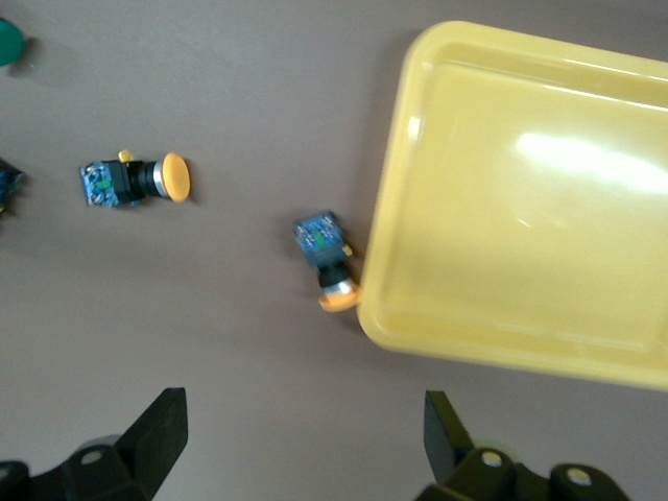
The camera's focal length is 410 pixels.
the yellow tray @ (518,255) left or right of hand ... Right
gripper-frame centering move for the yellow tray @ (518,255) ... Right by 17.9 centimetres, up by 3.3 centimetres
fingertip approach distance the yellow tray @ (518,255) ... 20.9 centimetres
